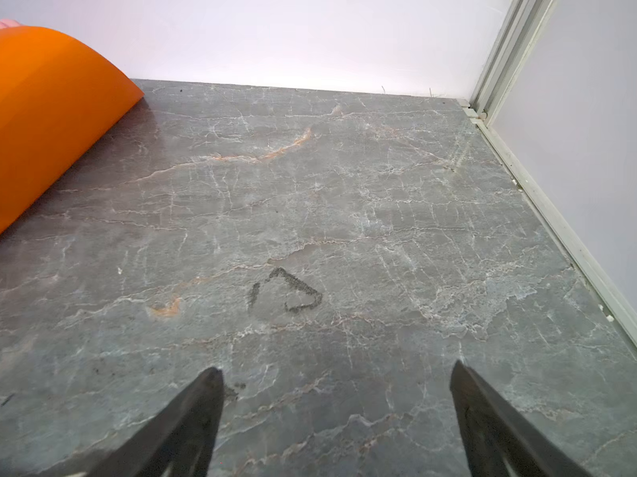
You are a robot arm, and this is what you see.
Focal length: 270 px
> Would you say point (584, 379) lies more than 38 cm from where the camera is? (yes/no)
no
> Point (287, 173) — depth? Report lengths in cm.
26.4 cm, roughly.
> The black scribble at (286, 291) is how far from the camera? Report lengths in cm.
Roughly 19.0 cm.
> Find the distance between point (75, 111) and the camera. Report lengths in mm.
Roughly 233 mm.
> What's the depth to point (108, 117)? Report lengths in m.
Roughly 0.271 m.
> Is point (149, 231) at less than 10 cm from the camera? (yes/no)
no
